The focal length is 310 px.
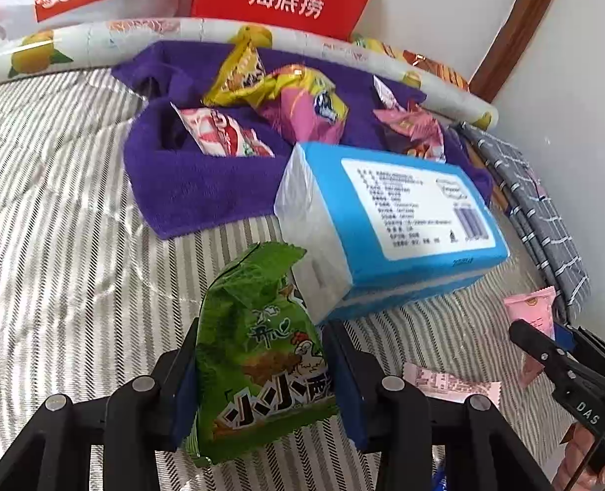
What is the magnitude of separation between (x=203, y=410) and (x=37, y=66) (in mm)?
367

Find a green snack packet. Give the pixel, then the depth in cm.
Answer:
[260,350], 9.2 cm

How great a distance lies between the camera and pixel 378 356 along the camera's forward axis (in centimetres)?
17.1

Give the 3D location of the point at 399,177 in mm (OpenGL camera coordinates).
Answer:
(60, 41, -177)

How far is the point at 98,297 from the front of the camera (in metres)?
0.132

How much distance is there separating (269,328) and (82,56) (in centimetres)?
33.5

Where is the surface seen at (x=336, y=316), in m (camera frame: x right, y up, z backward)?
(0.019, -0.037, -0.157)

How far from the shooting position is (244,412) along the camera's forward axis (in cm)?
8.9

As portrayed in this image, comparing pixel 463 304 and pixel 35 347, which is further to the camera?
pixel 463 304

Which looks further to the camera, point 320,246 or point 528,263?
point 528,263

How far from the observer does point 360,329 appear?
17.7 centimetres

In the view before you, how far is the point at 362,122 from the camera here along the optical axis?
32.4cm

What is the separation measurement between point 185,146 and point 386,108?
10.19 inches

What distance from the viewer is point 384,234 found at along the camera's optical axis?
144 mm

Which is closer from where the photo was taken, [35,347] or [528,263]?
[35,347]

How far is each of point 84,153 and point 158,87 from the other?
81 mm

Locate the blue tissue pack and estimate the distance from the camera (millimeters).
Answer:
(391, 222), 150 millimeters

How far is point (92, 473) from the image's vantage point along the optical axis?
0.084 m

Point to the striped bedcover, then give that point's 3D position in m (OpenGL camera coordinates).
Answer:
[25,251], at (-0.161, -0.003, -0.123)

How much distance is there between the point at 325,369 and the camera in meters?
0.102
